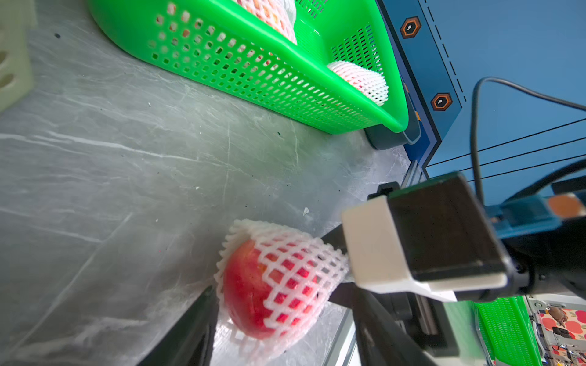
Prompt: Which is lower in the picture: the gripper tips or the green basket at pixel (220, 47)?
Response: the gripper tips

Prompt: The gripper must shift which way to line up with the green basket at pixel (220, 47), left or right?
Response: left

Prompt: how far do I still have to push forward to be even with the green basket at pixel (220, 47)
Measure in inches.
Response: 4.2

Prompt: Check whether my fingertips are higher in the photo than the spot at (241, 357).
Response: yes

